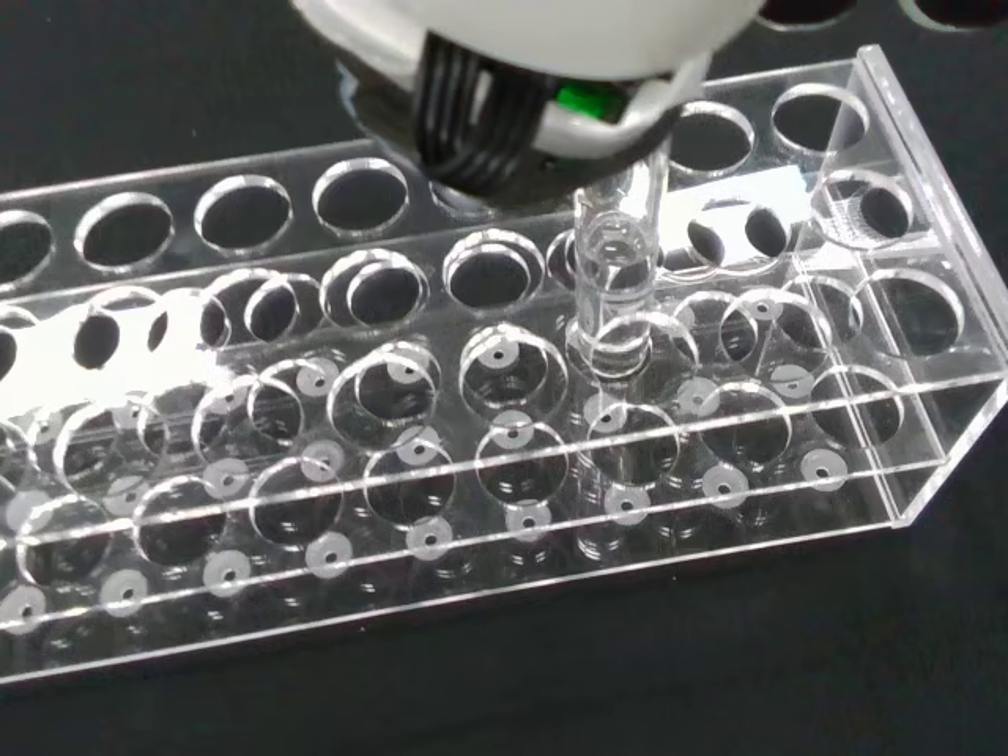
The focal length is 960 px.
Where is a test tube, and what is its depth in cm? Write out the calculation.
Pixel: (618, 211)
Opposite edges: (575, 259), (658, 262)
Span in pixels = √((658 - 575)² + (262 - 259)²) = 83 px
Real span ≈ 1.5 cm
Distance from the camera = focal length × real span / span in pixels = 960 × 1.5 / 83 = 17.3 cm
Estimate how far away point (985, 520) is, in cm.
22.8
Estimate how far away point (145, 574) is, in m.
0.225
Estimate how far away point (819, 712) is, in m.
0.208
